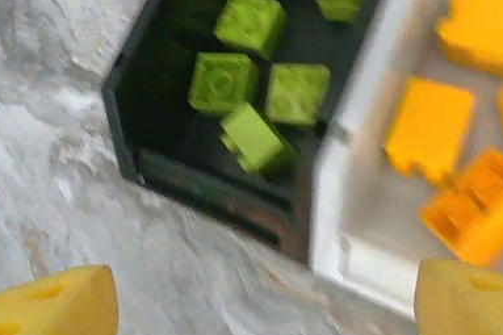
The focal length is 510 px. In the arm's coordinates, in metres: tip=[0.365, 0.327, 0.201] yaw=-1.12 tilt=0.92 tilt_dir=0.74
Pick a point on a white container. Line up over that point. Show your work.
White container: at (356, 210)
Where the gripper would land: (388, 306)
Error right in the image ≈ -0.010 m
Error up in the image ≈ 0.041 m
Image right, in the arm's axes = (cos(yaw), sin(yaw)) = (cos(-1.12), sin(-1.12)) = (0.436, -0.900)
Image up, in the arm's axes = (-sin(yaw), cos(yaw)) = (0.900, 0.436)
Move = error right × image right + error up × image up = -0.010 × (0.436, -0.900) + 0.041 × (0.900, 0.436) = (0.033, 0.027) m
Goal = tip + move = (0.365, 0.327) + (0.033, 0.027) = (0.398, 0.354) m
Distance to move = √(0.033² + 0.027²) = 0.043 m
Already lined up (within 0.02 m)? 0.043 ≥ 0.02, so no
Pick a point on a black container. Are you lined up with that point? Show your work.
Black container: at (134, 112)
Where the gripper would land: (388, 306)
Error right in the image ≈ -0.118 m
Error up in the image ≈ 0.097 m
Image right, in the arm's axes = (cos(yaw), sin(yaw)) = (cos(-1.12), sin(-1.12)) = (0.436, -0.900)
Image up, in the arm's axes = (-sin(yaw), cos(yaw)) = (0.900, 0.436)
Move = error right × image right + error up × image up = -0.118 × (0.436, -0.900) + 0.097 × (0.900, 0.436) = (0.036, 0.148) m
Goal = tip + move = (0.365, 0.327) + (0.036, 0.148) = (0.401, 0.475) m
Distance to move = √(0.036² + 0.148²) = 0.152 m
Lined up (within 0.02 m)? 0.152 ≥ 0.02, so no
